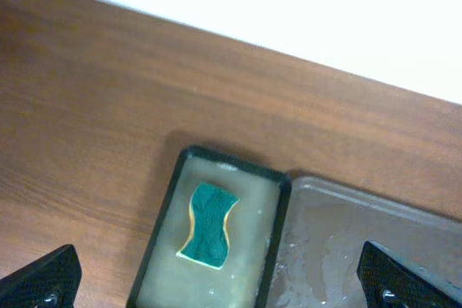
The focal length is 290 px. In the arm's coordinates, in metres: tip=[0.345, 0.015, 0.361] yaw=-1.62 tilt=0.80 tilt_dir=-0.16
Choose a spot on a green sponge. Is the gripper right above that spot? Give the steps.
Green sponge: at (204, 249)
Where the gripper would land: (194, 258)
Error right in the picture ~ 0.015 m
Error up in the picture ~ 0.013 m
Picture right, in the arm's axes = (cos(yaw), sin(yaw)) = (cos(-1.62), sin(-1.62)) = (-0.049, -0.999)
Picture up, in the arm's axes = (-sin(yaw), cos(yaw)) = (0.999, -0.049)
Move = error right * picture right + error up * picture up = 0.015 * (-0.049, -0.999) + 0.013 * (0.999, -0.049) = (0.012, -0.016) m
Goal = tip + move = (0.345, 0.015) + (0.012, -0.016) = (0.357, -0.001) m
Distance to move = sqrt(0.012**2 + (-0.016)**2) = 0.02000 m
Lined up (within 0.02 m)? 0.02000 >= 0.02, so no
